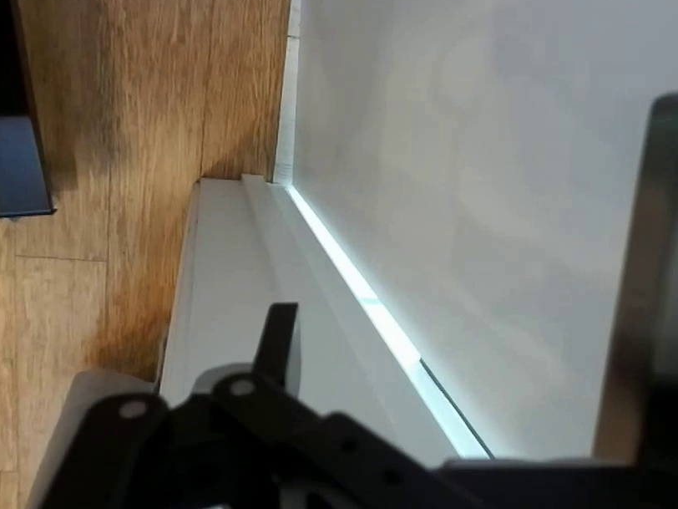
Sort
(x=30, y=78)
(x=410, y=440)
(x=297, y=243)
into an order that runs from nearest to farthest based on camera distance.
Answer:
(x=410, y=440), (x=297, y=243), (x=30, y=78)

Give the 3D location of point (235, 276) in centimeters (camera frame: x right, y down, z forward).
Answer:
(-9.1, 1.9, 54.2)

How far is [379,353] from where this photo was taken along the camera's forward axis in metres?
0.42

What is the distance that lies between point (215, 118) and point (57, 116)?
0.839 ft

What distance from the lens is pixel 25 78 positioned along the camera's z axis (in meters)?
0.88

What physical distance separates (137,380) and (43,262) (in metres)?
0.27

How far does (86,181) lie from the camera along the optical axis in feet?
3.48

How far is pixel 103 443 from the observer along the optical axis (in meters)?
0.10

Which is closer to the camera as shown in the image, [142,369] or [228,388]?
[228,388]

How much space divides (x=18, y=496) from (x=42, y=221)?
0.55 metres

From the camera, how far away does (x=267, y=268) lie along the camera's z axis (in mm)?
565

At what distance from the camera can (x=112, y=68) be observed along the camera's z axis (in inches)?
40.20

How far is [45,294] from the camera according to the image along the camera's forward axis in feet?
3.61

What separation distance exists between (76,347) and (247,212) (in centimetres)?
54.6

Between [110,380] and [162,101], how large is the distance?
0.49 m

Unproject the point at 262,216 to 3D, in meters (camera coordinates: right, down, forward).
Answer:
(-0.094, -0.046, 0.754)

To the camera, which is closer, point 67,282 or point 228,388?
point 228,388

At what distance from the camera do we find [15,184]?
90.9 cm

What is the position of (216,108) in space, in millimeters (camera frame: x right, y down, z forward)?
(-211, -252, 1062)

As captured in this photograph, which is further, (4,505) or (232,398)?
(4,505)

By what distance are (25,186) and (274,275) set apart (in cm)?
56.2

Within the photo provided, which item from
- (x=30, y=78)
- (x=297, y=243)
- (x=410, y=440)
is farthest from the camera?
(x=30, y=78)

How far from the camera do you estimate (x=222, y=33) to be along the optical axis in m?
1.03
